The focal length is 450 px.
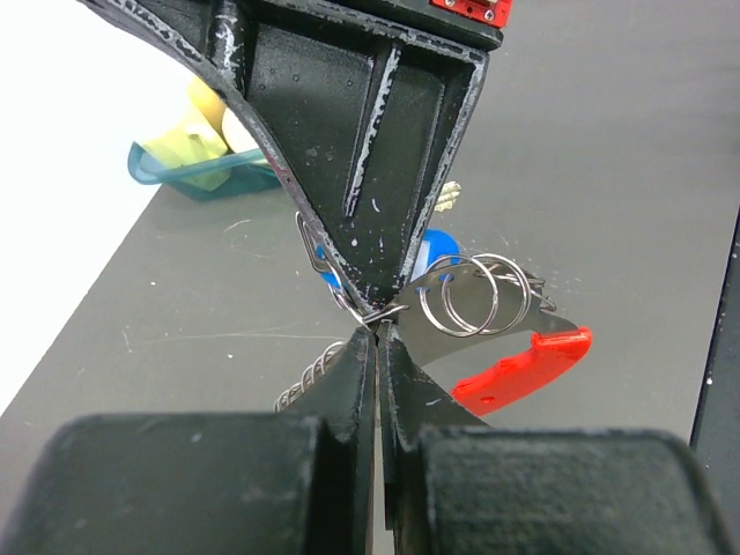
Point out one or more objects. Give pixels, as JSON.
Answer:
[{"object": "keyring", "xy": [472, 303]}]

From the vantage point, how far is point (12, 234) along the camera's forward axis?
56.9 cm

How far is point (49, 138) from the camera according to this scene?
1.904 ft

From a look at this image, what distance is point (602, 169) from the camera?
41.5 centimetres

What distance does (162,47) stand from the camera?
10.5cm

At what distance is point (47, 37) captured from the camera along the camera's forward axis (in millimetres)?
556

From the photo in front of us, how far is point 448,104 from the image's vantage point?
0.396 ft

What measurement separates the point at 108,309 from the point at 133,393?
0.495 ft

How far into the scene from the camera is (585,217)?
0.399 m

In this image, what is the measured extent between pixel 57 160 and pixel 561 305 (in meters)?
0.643

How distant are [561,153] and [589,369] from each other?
0.217m

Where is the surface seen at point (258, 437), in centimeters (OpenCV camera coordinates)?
(-0.9, 1.2, 3.4)

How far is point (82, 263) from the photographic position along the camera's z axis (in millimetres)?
645

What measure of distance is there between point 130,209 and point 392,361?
2.287 feet

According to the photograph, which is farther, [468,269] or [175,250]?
[175,250]

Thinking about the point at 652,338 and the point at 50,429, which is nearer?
the point at 652,338

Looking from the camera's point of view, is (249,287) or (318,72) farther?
(249,287)

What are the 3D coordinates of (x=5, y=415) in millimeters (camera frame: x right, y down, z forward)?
(-479, 177, 577)
